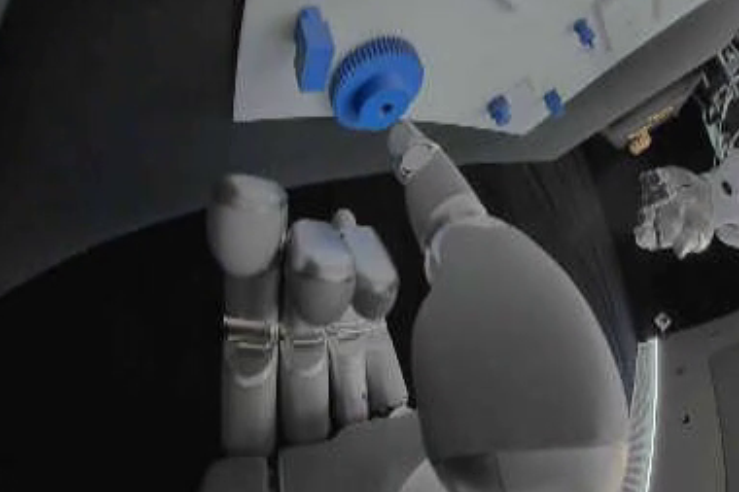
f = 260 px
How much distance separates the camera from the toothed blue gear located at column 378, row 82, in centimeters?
Its depth is about 13.4 centimeters.
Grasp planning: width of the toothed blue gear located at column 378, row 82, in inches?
I'd say 2.2 inches.
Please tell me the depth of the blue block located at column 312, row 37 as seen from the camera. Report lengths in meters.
0.086 meters from the camera.
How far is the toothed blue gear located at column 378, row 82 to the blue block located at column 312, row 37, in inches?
Best guess: 2.1 inches.
